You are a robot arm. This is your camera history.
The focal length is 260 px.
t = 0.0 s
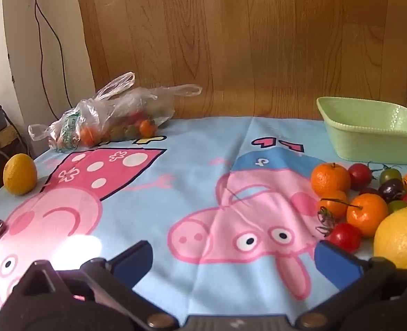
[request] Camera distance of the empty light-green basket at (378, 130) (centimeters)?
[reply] 25.3
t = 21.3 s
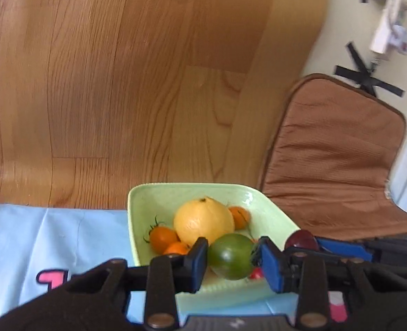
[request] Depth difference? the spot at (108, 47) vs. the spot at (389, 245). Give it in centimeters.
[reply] 12.6
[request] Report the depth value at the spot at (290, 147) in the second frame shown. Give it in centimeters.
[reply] 40.4
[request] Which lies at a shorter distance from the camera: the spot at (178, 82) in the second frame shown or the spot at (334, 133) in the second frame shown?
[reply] spot at (178, 82) in the second frame shown
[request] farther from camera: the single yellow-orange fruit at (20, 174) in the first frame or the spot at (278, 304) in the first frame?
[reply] single yellow-orange fruit at (20, 174) in the first frame
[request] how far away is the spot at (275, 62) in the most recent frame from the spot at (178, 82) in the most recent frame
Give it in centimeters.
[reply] 13.9
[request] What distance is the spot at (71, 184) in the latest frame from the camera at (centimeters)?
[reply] 34.1
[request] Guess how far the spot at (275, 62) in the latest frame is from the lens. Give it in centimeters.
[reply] 33.5
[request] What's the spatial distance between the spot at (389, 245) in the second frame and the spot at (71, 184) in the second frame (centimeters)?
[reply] 38.3
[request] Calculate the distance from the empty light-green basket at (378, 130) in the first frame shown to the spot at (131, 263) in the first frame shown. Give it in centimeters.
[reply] 29.2
